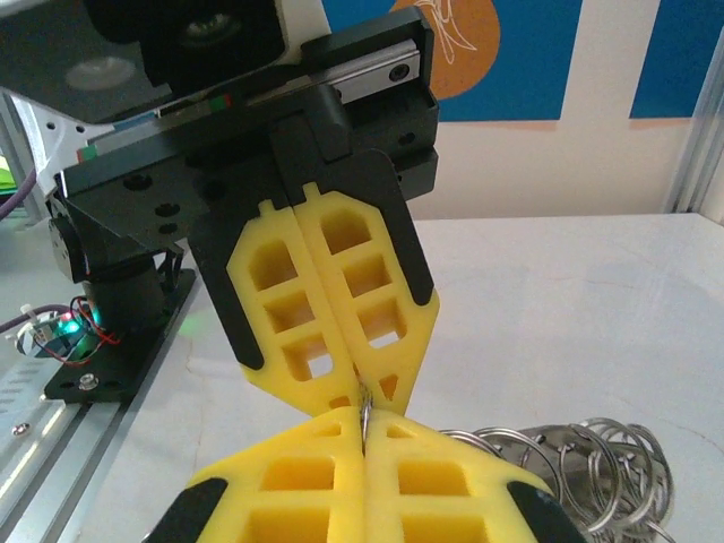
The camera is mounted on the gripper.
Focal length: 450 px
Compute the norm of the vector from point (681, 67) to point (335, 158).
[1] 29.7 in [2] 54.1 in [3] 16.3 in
1
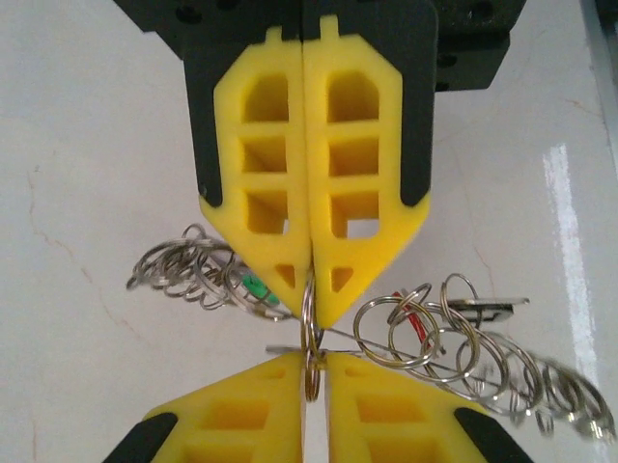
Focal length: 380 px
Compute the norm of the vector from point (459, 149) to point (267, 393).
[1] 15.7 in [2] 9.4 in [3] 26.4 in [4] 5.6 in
2
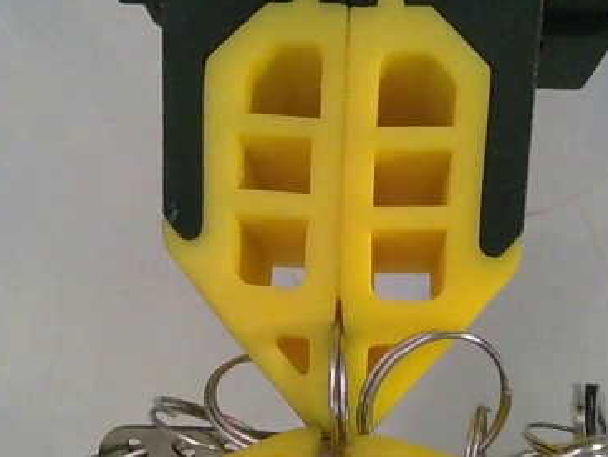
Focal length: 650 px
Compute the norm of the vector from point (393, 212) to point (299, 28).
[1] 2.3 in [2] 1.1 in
2
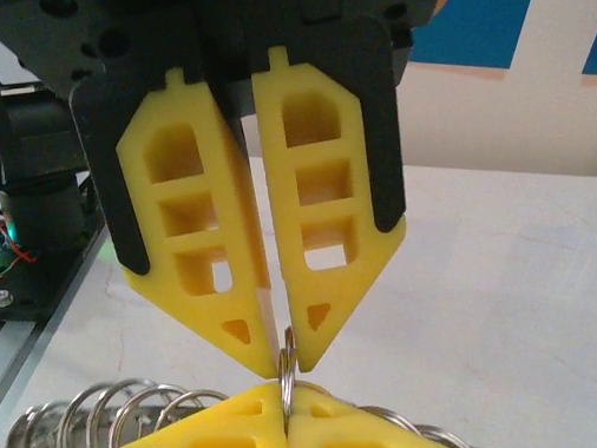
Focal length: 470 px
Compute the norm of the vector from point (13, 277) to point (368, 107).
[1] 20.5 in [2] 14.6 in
2
